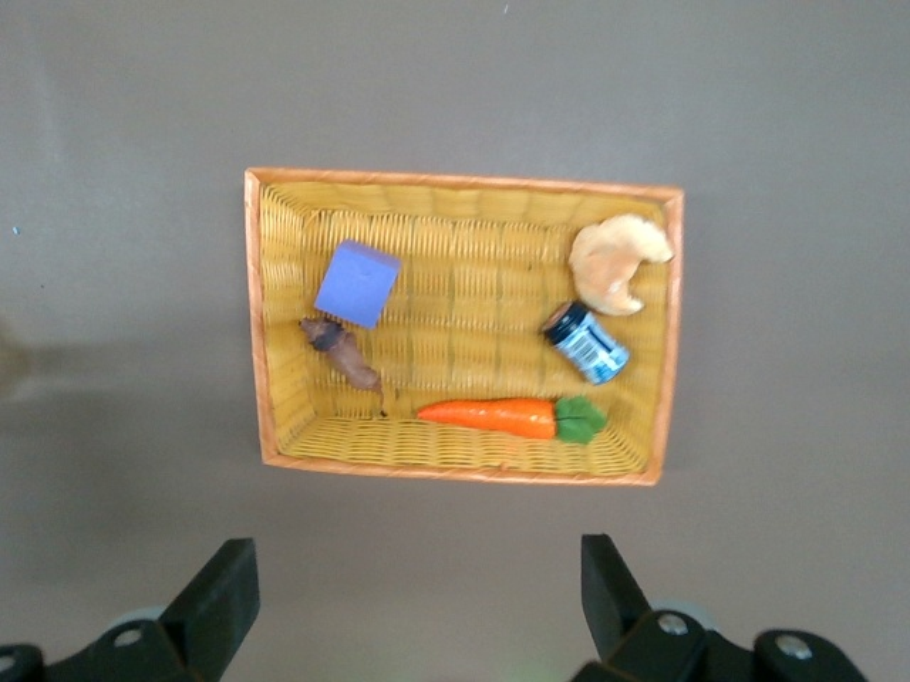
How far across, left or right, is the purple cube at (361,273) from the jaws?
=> Roughly 7.3 cm left.
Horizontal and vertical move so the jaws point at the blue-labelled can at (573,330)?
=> The offset is 12.4 cm right and 3.0 cm up.
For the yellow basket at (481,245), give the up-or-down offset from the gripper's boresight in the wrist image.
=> Offset is 11.2 cm up.
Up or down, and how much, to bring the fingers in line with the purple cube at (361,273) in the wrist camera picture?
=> Jog 8.3 cm up.
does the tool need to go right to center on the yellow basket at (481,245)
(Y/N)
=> Y
